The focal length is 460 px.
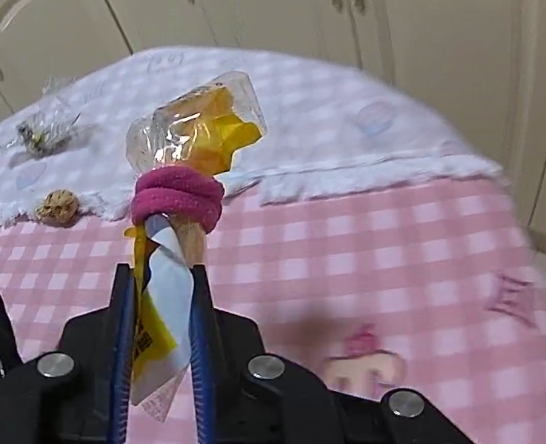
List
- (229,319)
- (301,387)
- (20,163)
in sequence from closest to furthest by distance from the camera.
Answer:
(301,387), (229,319), (20,163)

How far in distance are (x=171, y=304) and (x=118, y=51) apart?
1.379 m

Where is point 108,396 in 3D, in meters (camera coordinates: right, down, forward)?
(-0.027, 0.032, 0.073)

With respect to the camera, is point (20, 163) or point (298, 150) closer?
point (298, 150)

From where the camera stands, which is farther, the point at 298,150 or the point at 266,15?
the point at 266,15

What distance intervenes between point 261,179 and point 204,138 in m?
0.141

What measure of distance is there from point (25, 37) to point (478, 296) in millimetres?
1254

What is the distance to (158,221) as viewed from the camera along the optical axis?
125mm

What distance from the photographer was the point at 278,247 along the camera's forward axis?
0.802ft

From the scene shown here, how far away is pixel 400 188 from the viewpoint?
250mm

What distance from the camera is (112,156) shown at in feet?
1.089

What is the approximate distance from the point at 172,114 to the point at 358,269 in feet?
0.407

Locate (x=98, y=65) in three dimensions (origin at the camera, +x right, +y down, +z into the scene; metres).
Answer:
(-0.519, -0.476, 1.261)

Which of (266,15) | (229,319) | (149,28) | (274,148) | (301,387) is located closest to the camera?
(301,387)

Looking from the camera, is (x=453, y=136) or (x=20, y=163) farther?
(x=20, y=163)

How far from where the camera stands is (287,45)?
95.6 centimetres

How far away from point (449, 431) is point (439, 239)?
0.526ft

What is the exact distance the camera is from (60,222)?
0.297 metres

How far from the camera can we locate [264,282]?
9.15 inches

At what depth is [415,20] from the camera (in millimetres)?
724

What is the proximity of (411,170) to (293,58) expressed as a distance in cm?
16.5

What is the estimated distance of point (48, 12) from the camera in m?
1.066

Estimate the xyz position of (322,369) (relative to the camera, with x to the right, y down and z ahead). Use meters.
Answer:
(0.024, 0.065, 0.195)
